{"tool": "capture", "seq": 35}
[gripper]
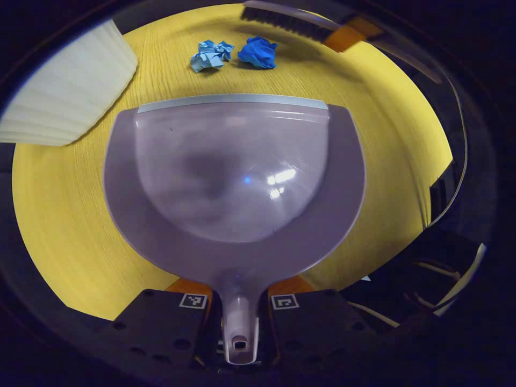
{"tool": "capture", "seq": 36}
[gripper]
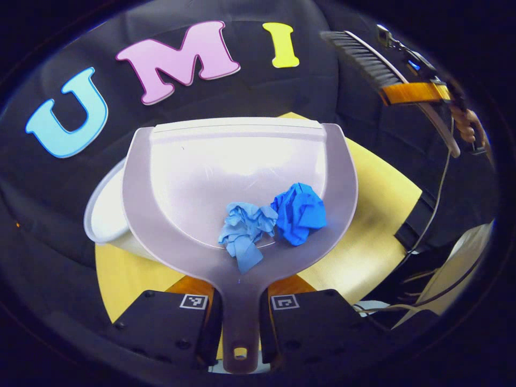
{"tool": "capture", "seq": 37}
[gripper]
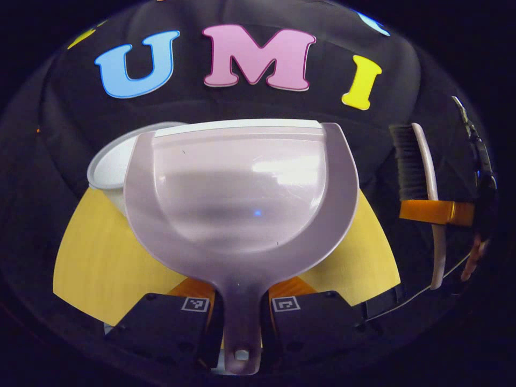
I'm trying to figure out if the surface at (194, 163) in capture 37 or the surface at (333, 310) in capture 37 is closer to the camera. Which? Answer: the surface at (333, 310) in capture 37
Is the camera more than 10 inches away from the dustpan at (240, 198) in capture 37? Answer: no
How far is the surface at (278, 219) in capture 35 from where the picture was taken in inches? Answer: 5.9 inches
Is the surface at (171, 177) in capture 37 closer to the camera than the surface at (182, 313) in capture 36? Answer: no
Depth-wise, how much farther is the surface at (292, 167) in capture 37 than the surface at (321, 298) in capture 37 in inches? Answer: 2.8 inches
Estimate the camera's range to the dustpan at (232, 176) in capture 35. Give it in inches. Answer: 5.7 inches
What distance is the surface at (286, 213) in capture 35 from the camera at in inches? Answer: 5.9 inches
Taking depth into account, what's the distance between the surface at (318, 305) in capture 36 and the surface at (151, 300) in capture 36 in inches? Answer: 3.3 inches
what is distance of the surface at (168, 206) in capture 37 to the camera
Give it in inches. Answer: 5.1 inches
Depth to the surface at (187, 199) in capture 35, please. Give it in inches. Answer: 5.5 inches
